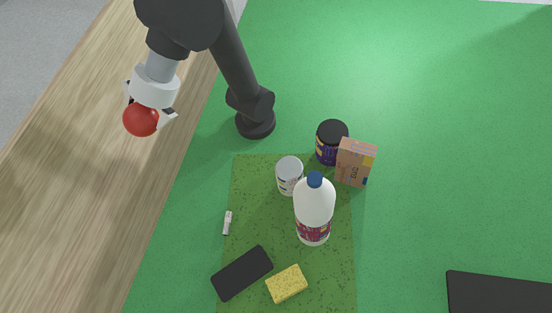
Q1. What's the depth to the can at (288, 174) (inches)? Number only.
A1. 33.7

Q2. Quick one: the spot at (220, 59) or the battery at (226, 223), which is farther out from the camera?
A2. battery at (226, 223)

Q3. what's the real distance the jar at (329, 141) to the spot at (241, 132)
Give it in inches. Number only.
A3. 11.6

